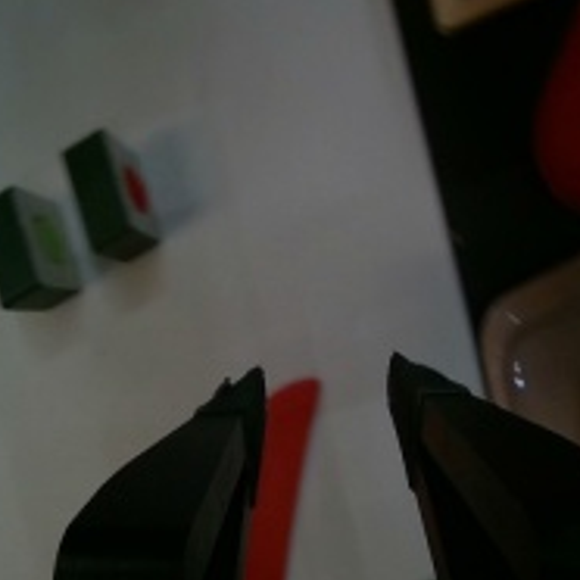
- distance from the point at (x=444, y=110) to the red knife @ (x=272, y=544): 18.2 centimeters
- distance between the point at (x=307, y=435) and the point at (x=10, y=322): 16.3 centimeters
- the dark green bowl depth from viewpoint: No dark green bowl in this image
